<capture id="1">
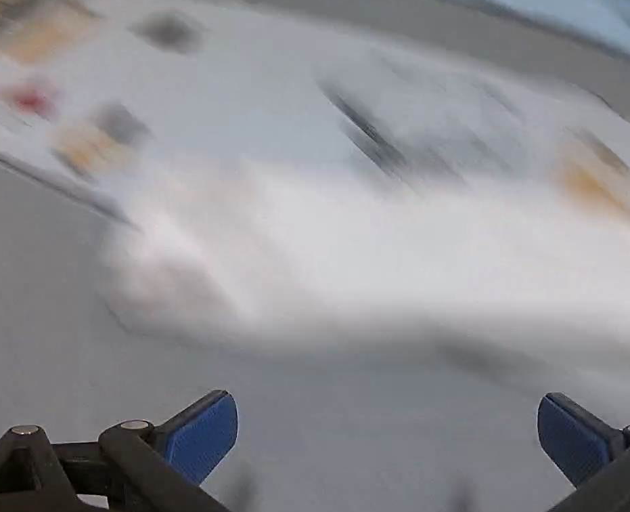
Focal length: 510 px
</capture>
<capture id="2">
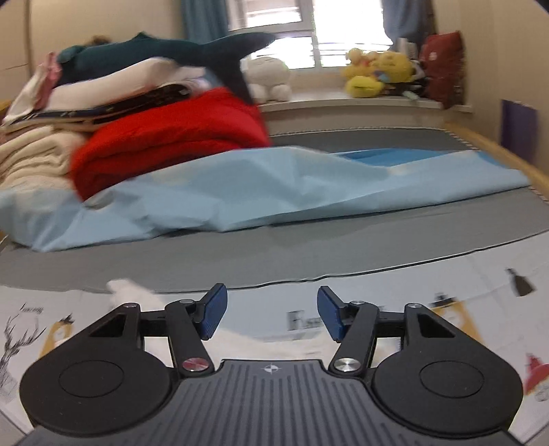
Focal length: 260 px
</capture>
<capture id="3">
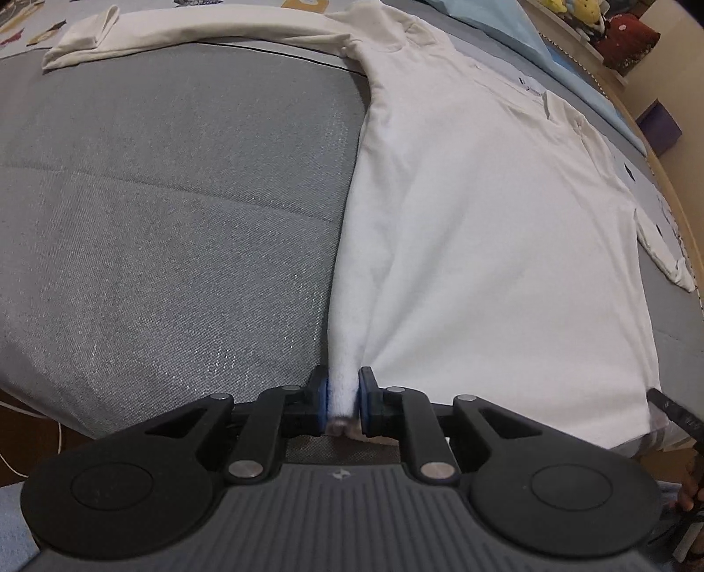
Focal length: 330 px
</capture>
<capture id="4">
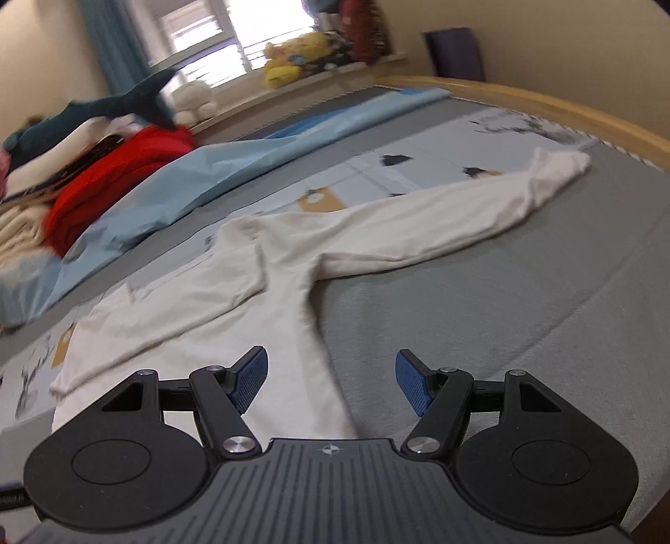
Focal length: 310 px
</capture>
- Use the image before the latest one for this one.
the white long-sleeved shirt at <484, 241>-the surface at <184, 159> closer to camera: The surface at <184, 159>
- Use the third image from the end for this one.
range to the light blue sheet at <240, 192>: 516 millimetres
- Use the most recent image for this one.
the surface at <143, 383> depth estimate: 76 millimetres
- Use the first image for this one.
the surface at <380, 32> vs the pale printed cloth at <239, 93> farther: The surface at <380, 32>
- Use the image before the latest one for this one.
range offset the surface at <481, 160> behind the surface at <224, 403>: 194 millimetres
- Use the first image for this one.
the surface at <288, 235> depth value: 344 millimetres
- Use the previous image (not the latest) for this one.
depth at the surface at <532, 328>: 230 millimetres
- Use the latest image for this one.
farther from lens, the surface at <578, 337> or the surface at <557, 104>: The surface at <557, 104>
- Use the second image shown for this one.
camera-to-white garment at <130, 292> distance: 389 millimetres
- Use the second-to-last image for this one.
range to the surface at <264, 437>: 72 millimetres
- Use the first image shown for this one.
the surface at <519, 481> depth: 243 millimetres
